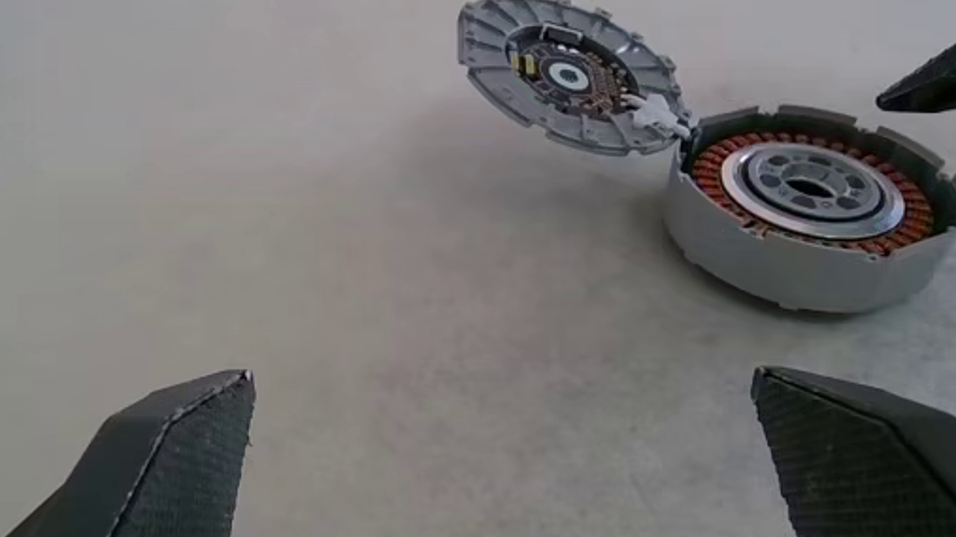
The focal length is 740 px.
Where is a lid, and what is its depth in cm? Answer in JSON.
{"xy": [564, 70], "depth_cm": 26.4}
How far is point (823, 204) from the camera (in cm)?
22.9
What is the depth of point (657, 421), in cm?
19.4
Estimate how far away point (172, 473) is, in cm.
7.4
